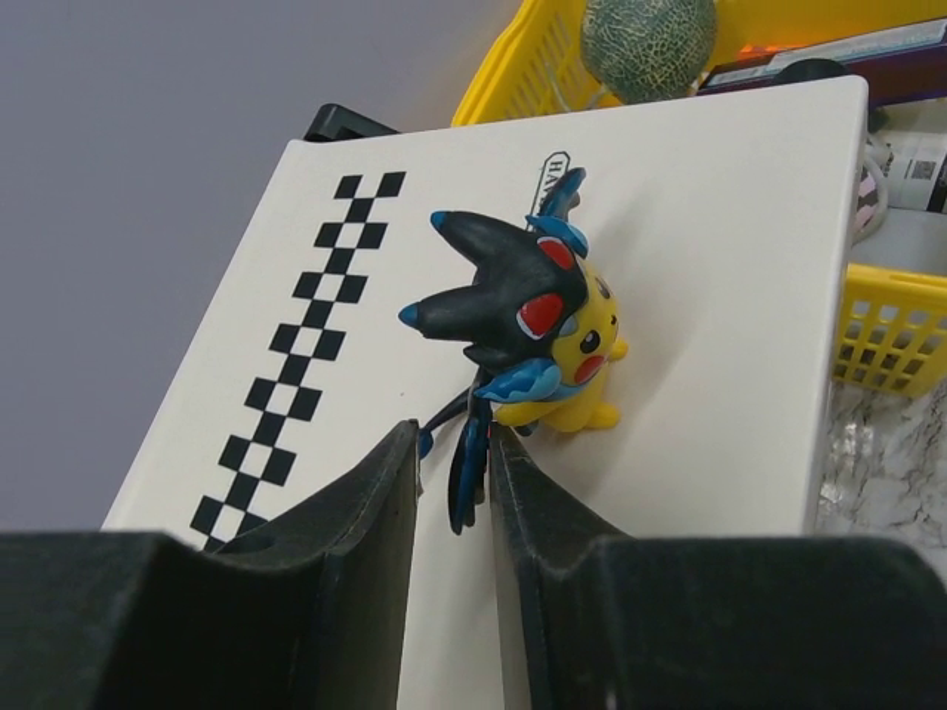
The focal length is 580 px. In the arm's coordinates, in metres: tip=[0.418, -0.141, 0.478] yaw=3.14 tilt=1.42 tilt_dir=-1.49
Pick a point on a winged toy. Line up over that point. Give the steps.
Winged toy: at (537, 311)
Going straight down, the gripper lands at: (452, 435)
Gap right in the image ≈ 0.036 m
Gap up in the image ≈ 0.008 m
Image right, in the arm's axes = (cos(yaw), sin(yaw)) = (cos(3.14), sin(3.14)) = (-1.000, 0.002)
Image up, in the arm's axes = (-sin(yaw), cos(yaw)) = (-0.002, -1.000)
Move = gap right × image right + gap up × image up = 0.036 × (-1.000, 0.002) + 0.008 × (-0.002, -1.000) = (-0.036, -0.008) m
Target = tip + move = (0.418, -0.141) + (-0.036, -0.008) = (0.382, -0.149) m
Length of the move = √((-0.036)² + (-0.008)²) = 0.037 m
Lined up to begin with (within 0.02 m)? 0.037 ≥ 0.02, so no
